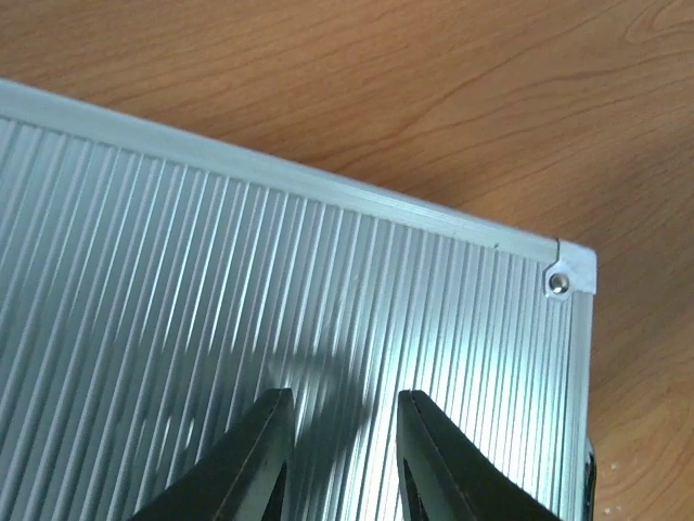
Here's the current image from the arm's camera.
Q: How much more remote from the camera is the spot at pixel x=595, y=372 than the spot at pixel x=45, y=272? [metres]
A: about 0.101 m
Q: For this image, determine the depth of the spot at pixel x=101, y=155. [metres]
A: about 0.106 m
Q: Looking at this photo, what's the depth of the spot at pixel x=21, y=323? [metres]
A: about 0.094 m
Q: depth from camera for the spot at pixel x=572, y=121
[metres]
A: about 0.217 m
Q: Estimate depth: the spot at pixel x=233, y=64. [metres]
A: about 0.169 m
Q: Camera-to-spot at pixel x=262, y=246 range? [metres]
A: about 0.111 m
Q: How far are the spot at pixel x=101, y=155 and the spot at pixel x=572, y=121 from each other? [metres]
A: about 0.216 m
